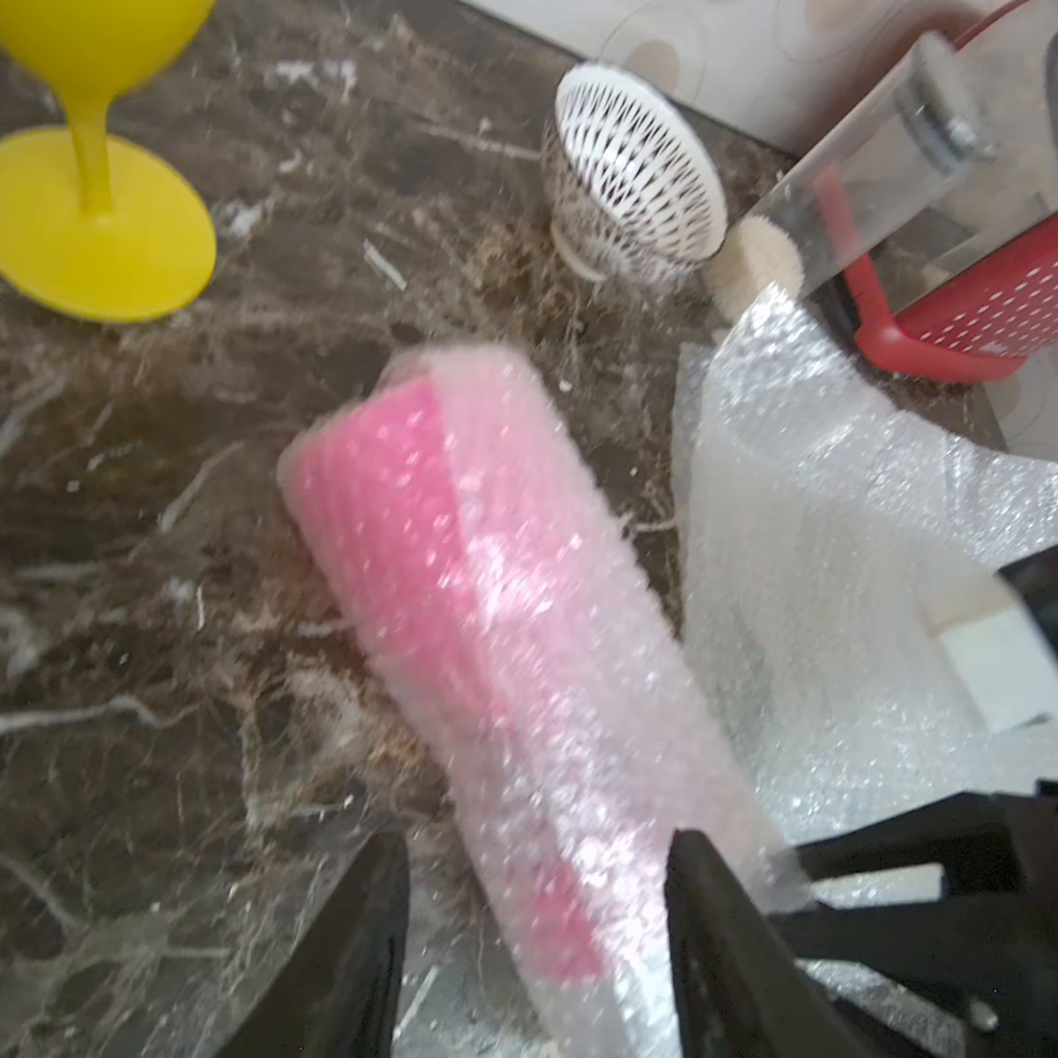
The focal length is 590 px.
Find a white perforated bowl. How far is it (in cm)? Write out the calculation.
Location: (629, 170)
Endpoints: (620, 70), (646, 283)
Apparent size = √((646 − 620)² + (283 − 70)²) = 215 px
Actual size ≈ 11.9 cm
Depth = focal length × actual size ÷ apparent size = 590 × 11.9 ÷ 215 = 32.7 cm
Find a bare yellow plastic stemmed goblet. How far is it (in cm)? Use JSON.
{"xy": [88, 222], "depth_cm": 21.5}
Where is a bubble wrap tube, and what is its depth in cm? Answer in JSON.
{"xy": [447, 504], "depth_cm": 17.4}
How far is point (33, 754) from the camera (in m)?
0.169
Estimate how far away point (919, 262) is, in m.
0.447
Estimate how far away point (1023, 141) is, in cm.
38.0
